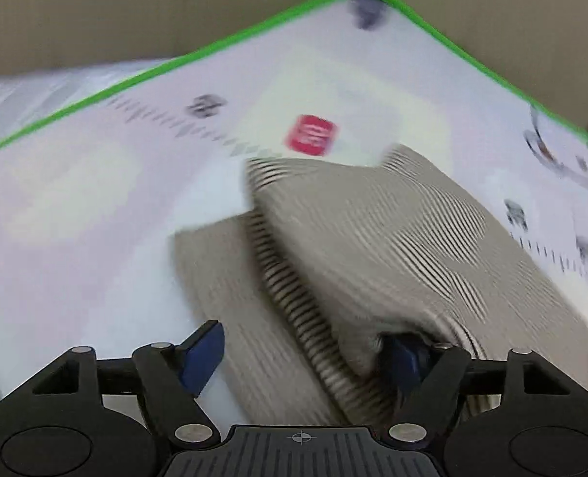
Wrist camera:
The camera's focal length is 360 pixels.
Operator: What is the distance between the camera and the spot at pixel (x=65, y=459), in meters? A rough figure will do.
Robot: 0.05 m.
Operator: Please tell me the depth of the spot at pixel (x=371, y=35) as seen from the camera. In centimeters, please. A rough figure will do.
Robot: 37 cm.
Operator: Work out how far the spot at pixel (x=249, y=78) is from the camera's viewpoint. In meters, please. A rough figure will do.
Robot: 0.33 m.
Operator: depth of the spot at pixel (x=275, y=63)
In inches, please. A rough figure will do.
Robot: 14 in.
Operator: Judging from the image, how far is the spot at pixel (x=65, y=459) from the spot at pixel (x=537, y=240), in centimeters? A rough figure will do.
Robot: 34 cm.
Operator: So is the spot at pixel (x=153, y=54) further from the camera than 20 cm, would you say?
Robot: Yes.
